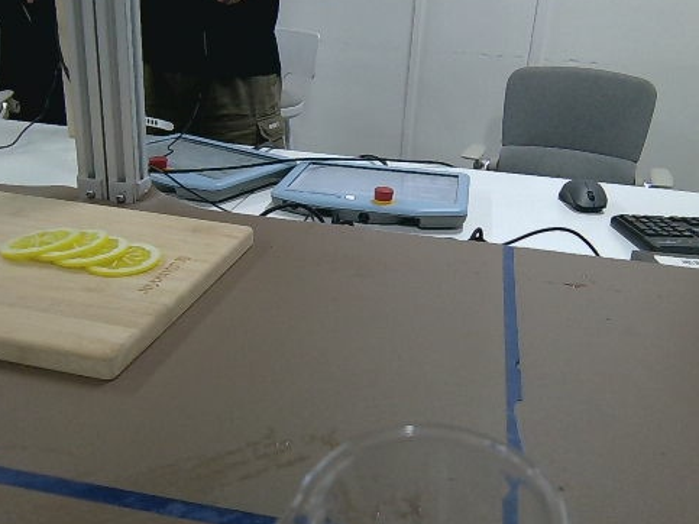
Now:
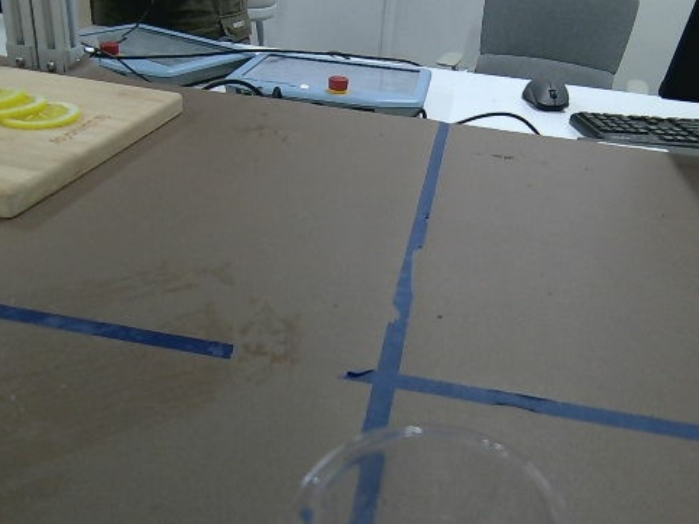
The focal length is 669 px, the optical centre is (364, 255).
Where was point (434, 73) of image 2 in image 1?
[472, 176]
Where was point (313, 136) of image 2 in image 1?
[384, 268]
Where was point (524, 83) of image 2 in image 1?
[560, 183]
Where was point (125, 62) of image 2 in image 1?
[172, 177]
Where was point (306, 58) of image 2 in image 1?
[346, 165]
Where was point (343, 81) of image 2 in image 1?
[389, 192]
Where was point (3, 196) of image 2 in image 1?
[105, 359]
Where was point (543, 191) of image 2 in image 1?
[624, 326]
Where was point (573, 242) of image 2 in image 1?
[671, 388]
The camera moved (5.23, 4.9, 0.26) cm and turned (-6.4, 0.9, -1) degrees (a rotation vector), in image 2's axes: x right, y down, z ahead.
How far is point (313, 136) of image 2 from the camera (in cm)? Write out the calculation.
In image 1: (384, 268)
Lens distortion: small
With the camera's turn undone = (384, 268) rotated by (6.4, -0.9, 1) degrees = (374, 193)
Disparity in x = 374 - 313 = 61 px
Pixels from centre = 374 - 364 = 10 px
Depth = (focal length · move right - pixels from centre · move ahead) / disparity = (669 · 5.23 - 10 · 0.26) / 61 = (3498.87 - 2.6) / 61 = 3496.27 / 61 = 57.3 cm
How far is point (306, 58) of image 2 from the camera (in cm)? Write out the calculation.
In image 1: (346, 165)
Lens distortion: small
With the camera's turn undone = (346, 165) rotated by (6.4, -0.9, 1) degrees = (337, 87)
Disparity in x = 337 - 306 = 31 px
Pixels from centre = 337 - 364 = -27 px
Depth = (focal length · move right - pixels from centre · move ahead) / disparity = (669 · 5.23 - (-27) · 0.26) / 31 = (3498.87 - (-7.02)) / 31 = 3505.89 / 31 = 113.1 cm
